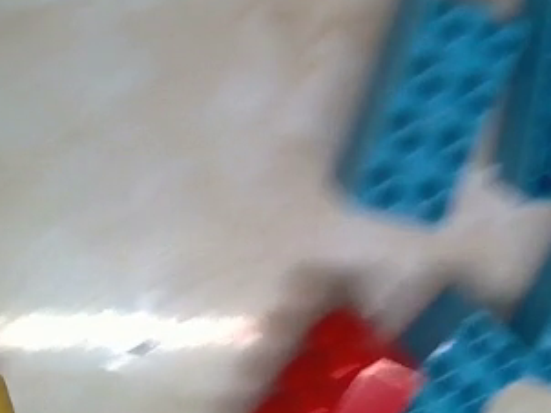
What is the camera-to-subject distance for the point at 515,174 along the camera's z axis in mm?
209

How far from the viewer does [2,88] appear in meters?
0.18

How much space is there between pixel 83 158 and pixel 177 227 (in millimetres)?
32

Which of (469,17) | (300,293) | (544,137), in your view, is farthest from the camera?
(300,293)

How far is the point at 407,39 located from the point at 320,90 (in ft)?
0.10

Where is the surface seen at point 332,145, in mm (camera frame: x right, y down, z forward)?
(17, -18, 211)

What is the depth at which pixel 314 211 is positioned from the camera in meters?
0.22

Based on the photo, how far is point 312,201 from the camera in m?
0.22

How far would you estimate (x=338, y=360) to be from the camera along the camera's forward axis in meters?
0.21

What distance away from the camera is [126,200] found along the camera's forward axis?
0.20 meters

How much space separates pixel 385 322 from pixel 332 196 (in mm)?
50

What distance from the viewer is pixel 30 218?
198 mm

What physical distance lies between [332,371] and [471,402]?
0.05 metres

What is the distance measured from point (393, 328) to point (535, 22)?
4.24 inches

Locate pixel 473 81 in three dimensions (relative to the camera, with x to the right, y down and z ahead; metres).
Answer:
(0.055, -0.035, 0.193)

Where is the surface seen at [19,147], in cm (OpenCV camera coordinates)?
(-6.5, -1.5, 19.1)

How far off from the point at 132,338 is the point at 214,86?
0.08m

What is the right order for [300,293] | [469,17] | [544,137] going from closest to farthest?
[469,17] < [544,137] < [300,293]

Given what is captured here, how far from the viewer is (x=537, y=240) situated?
0.788ft

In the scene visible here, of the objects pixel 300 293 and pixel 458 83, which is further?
pixel 300 293

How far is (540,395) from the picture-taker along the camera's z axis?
0.27 m

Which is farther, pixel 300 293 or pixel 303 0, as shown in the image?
pixel 300 293

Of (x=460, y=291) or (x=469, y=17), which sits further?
(x=460, y=291)
